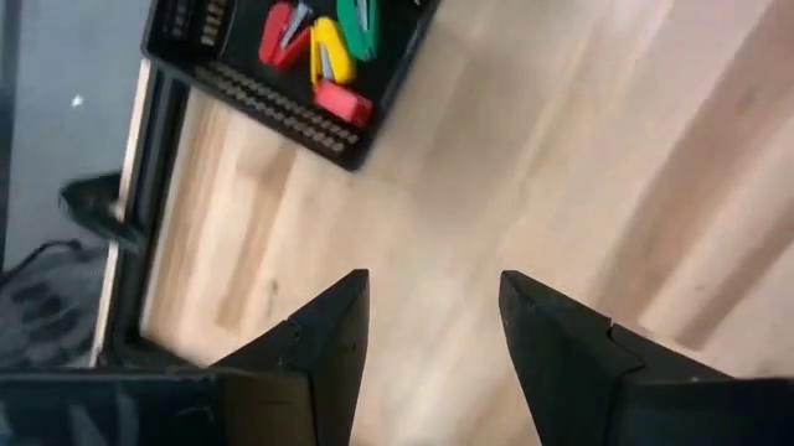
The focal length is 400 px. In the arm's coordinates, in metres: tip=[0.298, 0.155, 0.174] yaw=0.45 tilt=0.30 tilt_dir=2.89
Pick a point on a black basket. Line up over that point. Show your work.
Black basket: pixel (279, 68)
Going straight down, the gripper lands at: (473, 215)
Error right in the image ~ -0.125 m
Error up in the image ~ 0.098 m
Image right, in the arm's axes = (cos(yaw), sin(yaw)) = (cos(0.45), sin(0.45)) = (0.900, 0.435)
Image up, in the arm's axes = (-sin(yaw), cos(yaw)) = (-0.435, 0.900)
Move = error right * image right + error up * image up = -0.125 * (0.900, 0.435) + 0.098 * (-0.435, 0.900) = (-0.155, 0.034) m
Goal = tip + move = (0.298, 0.155) + (-0.155, 0.034) = (0.143, 0.189) m
Length of the move = sqrt((-0.155)**2 + 0.034**2) = 0.159 m
Lined up already (within 0.02 m)? 0.159 >= 0.02, so no
